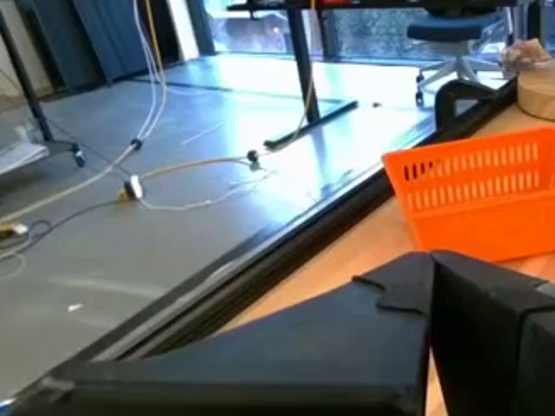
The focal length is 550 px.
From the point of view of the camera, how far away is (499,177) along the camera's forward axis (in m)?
0.49

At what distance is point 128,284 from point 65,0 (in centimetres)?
301.5

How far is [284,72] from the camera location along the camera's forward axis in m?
4.09

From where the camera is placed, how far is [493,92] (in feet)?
2.04

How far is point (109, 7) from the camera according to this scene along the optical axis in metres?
4.37

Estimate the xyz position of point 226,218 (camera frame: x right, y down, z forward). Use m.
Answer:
(-0.192, 0.039, 2.278)

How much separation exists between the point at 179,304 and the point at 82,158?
2.97 meters

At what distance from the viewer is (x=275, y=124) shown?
3.13 meters

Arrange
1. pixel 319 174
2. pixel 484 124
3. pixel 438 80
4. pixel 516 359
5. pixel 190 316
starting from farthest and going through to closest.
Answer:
pixel 438 80
pixel 319 174
pixel 484 124
pixel 190 316
pixel 516 359

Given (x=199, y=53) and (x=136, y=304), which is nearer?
(x=136, y=304)

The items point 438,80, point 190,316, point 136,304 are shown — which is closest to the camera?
point 190,316

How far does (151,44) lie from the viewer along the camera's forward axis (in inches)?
178.01

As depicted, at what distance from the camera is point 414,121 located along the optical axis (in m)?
2.81

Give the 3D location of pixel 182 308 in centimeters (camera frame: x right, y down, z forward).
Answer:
(-6.2, 6.7, 39.4)

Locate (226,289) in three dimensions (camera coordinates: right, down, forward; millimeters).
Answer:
(-34, 58, 411)

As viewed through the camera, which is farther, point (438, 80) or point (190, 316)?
point (438, 80)

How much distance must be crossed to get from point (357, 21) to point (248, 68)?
1.07m

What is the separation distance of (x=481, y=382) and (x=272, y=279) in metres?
0.36

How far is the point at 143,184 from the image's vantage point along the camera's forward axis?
2752 millimetres

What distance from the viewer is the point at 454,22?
2852mm

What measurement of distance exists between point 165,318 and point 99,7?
4427mm

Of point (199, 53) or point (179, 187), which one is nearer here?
point (179, 187)

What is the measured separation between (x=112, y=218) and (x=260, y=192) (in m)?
0.63
